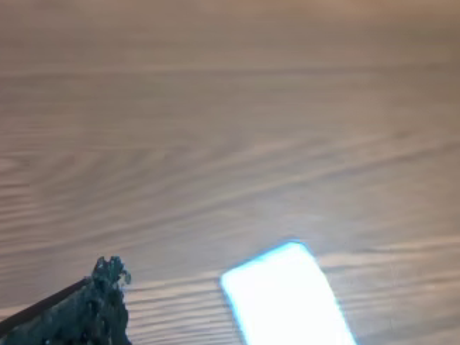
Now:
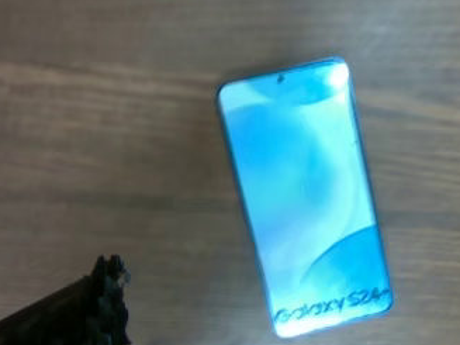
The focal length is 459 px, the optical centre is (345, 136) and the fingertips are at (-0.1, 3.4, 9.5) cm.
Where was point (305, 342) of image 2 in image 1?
out of view
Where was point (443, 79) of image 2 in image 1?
[362, 238]
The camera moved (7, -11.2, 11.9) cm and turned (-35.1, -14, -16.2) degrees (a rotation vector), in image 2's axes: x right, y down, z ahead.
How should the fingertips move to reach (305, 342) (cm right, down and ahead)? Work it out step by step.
In image 1: out of view, so can't triangulate
Estimated depth ≈ 28.9 cm
Right of the camera = (x − centre x) × depth / focal length = (305 − 345) × 28.9 / 459 = -2.5 cm
Down from the camera = (y − centre y) × depth / focal length = (342 − 136) × 28.9 / 459 = 13.0 cm
From the fingertips = (right, down, depth) − fingertips = (-2.5, 13.0, 28.9) − (-0.1, 3.4, 9.5) = (-2.4, 9.6, 19.4) cm
Would closing now pinch that exact spot? no
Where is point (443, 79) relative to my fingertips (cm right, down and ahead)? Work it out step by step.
In image 1: (362, 238)
Lens distortion: small
Without the rotation = (362, 238) rotated by (35.1, 14, 16.2) degrees = (495, -35)
Parallax in y = -35 − 79 = -114 px
Pixels from centre = -35 − 136 = -171 px
Depth = (focal length × move down − pixels from centre × move ahead) / parallax = (459 × (-11.2) − (-171) × 11.9) / (-114) = (-5140.8 − (-2034.9)) / (-114) = -3105.9 / (-114) = 27.2 cm
Right of the camera = (x − centre x) × depth / focal length = (443 − 345) × 27.2 / 459 = 5.8 cm
Down from the camera = (y − centre y) × depth / focal length = (79 − 136) × 27.2 / 459 = -3.4 cm
From the fingertips = (right, down, depth) − fingertips = (5.8, -3.4, 27.2) − (-0.1, 3.4, 9.5) = (5.9, -6.8, 17.7) cm
Would closing now pinch that exact spot? no
